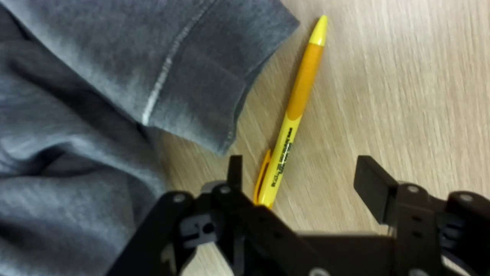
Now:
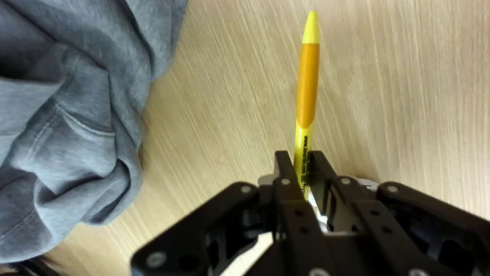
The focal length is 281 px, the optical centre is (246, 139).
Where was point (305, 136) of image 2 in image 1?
moved
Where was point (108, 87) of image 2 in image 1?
out of view
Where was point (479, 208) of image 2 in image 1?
out of view
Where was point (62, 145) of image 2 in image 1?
out of view
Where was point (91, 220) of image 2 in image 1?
out of view
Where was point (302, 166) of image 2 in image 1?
moved
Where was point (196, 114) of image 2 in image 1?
out of view
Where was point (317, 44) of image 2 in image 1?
moved
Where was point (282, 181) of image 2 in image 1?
on the gripper
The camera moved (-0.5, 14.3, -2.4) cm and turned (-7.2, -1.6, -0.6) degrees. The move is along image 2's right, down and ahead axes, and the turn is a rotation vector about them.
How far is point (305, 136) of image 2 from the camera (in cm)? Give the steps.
Match in image 1: it moved, so can't triangulate
Depth by eye ~ 15.5 cm
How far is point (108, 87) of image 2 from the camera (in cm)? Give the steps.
Match in image 1: out of view, so can't triangulate
Depth by eye ~ 20.5 cm
